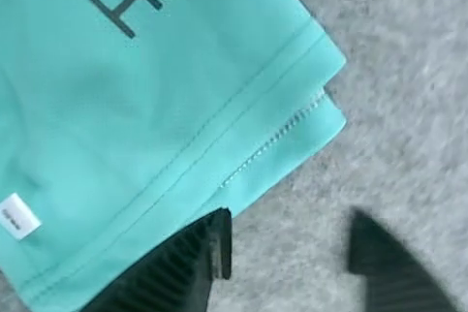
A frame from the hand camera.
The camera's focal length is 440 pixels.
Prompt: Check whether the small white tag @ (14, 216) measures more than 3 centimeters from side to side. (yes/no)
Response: no

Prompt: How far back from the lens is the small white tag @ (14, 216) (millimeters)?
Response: 165 millimeters

